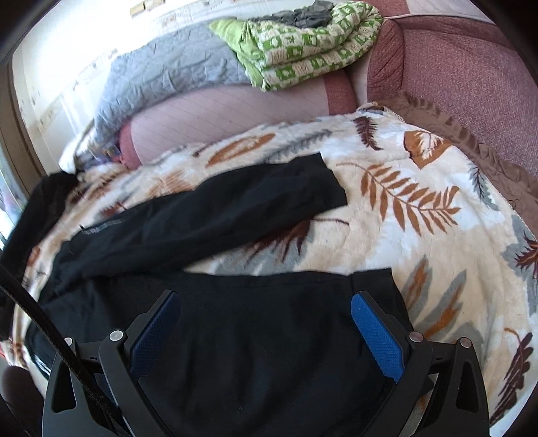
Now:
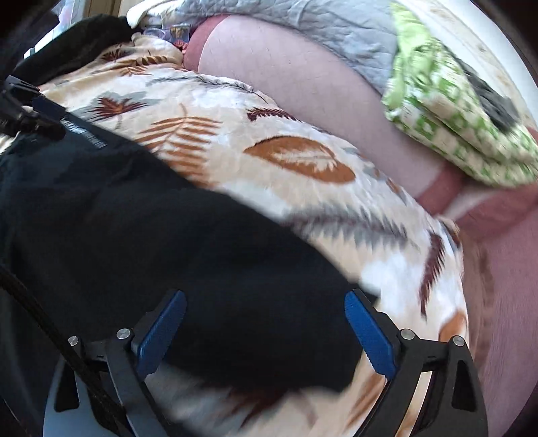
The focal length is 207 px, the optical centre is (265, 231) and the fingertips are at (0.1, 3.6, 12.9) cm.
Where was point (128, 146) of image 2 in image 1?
[143, 204]
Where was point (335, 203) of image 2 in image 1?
[269, 149]
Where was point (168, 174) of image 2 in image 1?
[175, 195]
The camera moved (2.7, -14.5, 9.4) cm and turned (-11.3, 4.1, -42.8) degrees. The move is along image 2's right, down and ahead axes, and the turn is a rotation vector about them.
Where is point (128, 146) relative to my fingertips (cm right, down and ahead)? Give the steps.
Match in image 1: (143, 204)
Lens distortion: too large to triangulate
Depth by eye ≈ 17.0 cm
Right of the camera ≈ -14.6 cm
Down from the camera ≈ -9.1 cm
Offset = (right, down, depth) − fingertips = (-14.6, -9.1, 17.0) − (0.1, 3.6, 12.9) = (-14.7, -12.7, 4.1) cm
Between the fingers? no
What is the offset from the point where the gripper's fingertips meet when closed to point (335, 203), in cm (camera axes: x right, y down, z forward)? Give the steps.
Match in image 1: (269, 149)
Lens distortion: small
Corrected for the turn = (269, 149) rotated by (11.3, -4.1, 42.8) degrees = (330, 124)
Parallax in y = 124 − 203 = -79 px
Pixels from centre = 124 − 231 = -107 px
Depth = (focal length × move down − pixels from centre × move ahead) ÷ parallax = (207 × (-14.5) − (-107) × 9.4) ÷ (-79) = (-3001.5 − (-1005.8)) ÷ (-79) = -1995.7 ÷ (-79) = 25.3 cm
Right of the camera ≈ 8.9 cm
Down from the camera ≈ -3.6 cm
Offset = (right, down, depth) − fingertips = (8.9, -3.6, 25.3) − (0.1, 3.6, 12.9) = (8.8, -7.2, 12.4) cm
Between the fingers? no
